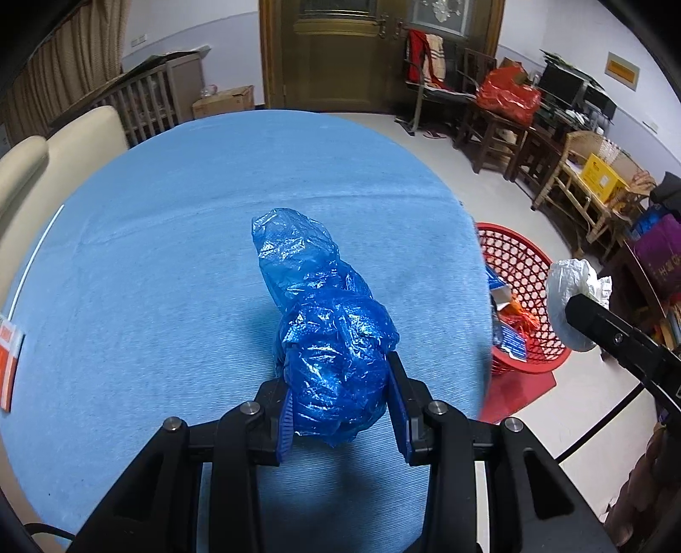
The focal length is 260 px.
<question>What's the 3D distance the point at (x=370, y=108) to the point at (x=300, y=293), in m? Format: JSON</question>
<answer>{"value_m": 2.71}</answer>
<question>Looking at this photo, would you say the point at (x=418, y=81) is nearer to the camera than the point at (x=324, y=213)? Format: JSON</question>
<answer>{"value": false}</answer>
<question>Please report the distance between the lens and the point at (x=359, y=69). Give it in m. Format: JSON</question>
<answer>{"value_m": 1.74}</answer>
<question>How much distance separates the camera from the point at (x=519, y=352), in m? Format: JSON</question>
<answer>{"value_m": 0.28}</answer>
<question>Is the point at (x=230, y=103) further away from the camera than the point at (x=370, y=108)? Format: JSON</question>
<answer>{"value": false}</answer>
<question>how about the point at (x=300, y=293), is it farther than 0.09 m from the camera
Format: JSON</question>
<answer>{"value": true}</answer>
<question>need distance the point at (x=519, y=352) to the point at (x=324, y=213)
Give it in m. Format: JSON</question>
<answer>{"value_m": 0.30}</answer>
